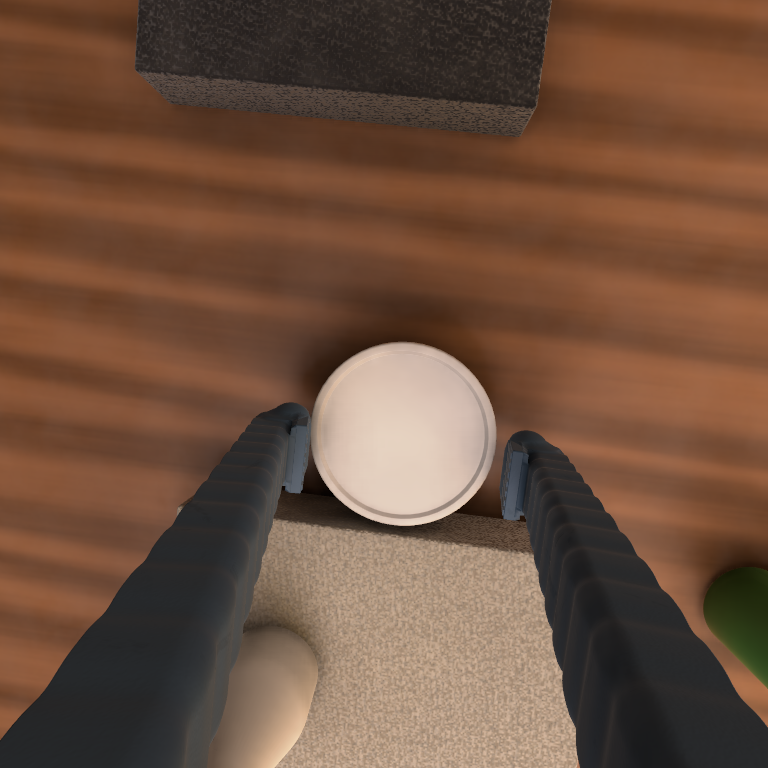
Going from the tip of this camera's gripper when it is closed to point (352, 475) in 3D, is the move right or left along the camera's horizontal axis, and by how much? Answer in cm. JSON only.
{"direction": "left", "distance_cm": 3.2}

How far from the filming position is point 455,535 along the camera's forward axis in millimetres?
315

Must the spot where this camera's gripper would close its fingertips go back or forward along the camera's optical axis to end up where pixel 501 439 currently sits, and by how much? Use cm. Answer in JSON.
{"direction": "forward", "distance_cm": 5.1}

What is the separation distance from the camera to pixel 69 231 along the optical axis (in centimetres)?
35.4

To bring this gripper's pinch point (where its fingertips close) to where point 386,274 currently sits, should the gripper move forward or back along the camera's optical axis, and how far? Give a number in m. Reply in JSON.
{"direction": "forward", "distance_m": 0.045}

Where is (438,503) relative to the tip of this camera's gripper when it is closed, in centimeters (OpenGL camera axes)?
(2.1, -3.0, -0.7)

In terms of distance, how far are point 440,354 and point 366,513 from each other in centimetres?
10.9

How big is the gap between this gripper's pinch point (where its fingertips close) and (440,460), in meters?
0.02

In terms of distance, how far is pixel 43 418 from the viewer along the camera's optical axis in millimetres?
369

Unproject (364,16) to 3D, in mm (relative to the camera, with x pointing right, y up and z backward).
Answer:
(-11, 212, -286)

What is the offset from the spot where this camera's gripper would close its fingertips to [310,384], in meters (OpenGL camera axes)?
(-0.065, 0.044, -0.055)

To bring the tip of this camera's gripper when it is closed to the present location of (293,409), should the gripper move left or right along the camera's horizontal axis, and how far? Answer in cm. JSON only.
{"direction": "left", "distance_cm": 6.5}

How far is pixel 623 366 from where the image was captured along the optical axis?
0.34 m

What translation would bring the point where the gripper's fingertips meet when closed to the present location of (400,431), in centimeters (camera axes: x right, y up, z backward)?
(-0.3, 1.5, -0.4)

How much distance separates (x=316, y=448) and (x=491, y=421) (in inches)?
4.25

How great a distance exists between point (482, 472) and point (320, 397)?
0.11m

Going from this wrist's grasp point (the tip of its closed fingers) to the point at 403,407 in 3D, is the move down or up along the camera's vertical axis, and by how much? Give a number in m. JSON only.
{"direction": "up", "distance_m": 0.030}

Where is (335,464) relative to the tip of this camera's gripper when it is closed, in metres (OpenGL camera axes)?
(-0.043, -0.006, -0.011)

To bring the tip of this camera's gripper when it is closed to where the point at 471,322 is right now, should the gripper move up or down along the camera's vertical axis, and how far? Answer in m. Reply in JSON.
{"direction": "up", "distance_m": 0.087}

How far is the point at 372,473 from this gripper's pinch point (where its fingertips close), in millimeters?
25
